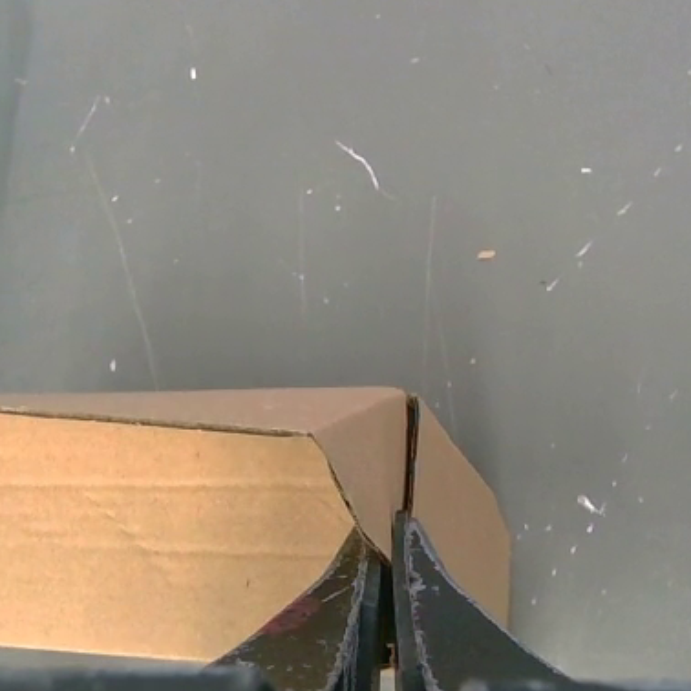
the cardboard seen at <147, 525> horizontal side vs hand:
left
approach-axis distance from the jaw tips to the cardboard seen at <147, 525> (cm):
2.3
